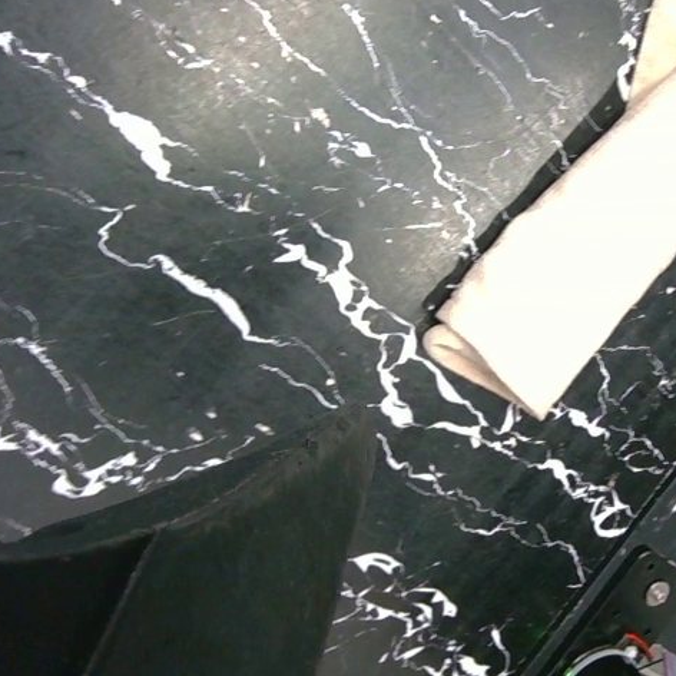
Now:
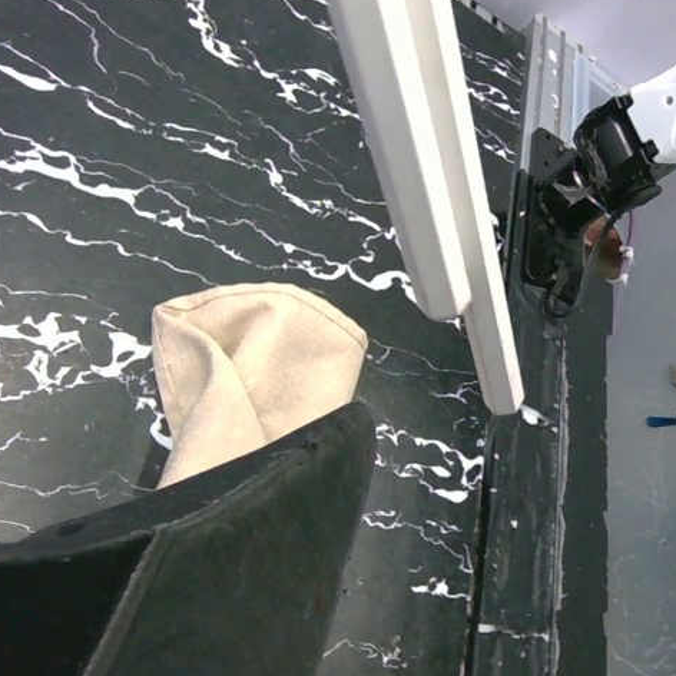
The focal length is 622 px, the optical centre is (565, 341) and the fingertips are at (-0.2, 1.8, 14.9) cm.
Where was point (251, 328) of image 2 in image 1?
out of view
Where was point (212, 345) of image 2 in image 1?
out of view
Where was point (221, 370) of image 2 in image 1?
out of view
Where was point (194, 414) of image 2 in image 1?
[666, 83]
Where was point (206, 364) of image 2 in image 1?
out of view
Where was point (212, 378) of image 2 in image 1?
out of view
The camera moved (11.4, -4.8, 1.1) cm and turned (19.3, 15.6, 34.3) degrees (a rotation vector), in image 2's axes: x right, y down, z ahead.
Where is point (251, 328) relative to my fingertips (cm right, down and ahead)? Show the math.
Same point in image 1: out of view, so can't triangulate
Depth ≈ 35.1 cm
Right of the camera ≈ -17.9 cm
Down from the camera ≈ -0.7 cm
Offset = (right, down, depth) - fingertips = (-17.9, -0.7, 35.1) - (-0.2, 1.8, 14.9) = (-17.7, -2.5, 20.2) cm
Between the fingers? no
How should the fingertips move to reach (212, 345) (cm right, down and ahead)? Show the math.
Same point in image 1: out of view, so can't triangulate
Depth ≈ 33.6 cm
Right of the camera ≈ -19.3 cm
Down from the camera ≈ 0.3 cm
Offset = (right, down, depth) - fingertips = (-19.3, 0.3, 33.6) - (-0.2, 1.8, 14.9) = (-19.1, -1.5, 18.7) cm
Between the fingers? no
